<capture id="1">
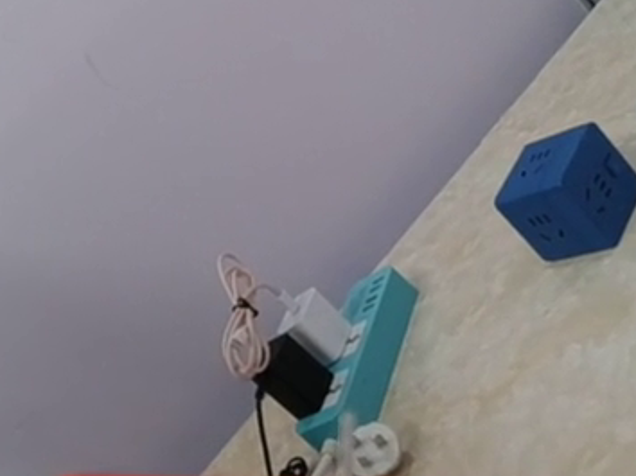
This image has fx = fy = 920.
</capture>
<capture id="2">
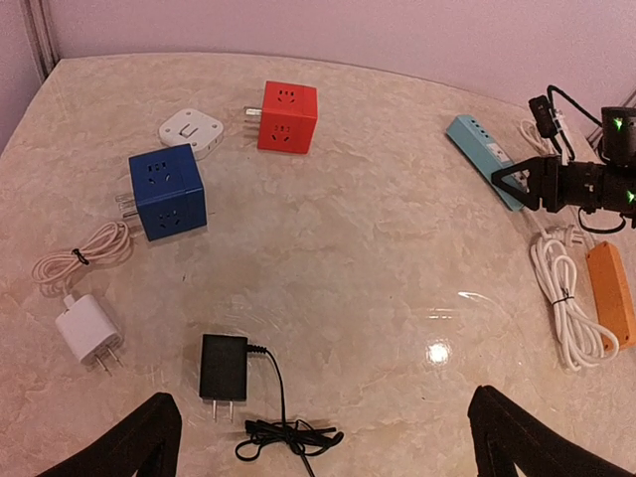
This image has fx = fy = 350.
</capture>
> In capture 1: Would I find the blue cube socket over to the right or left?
right
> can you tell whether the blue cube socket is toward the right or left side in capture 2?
left
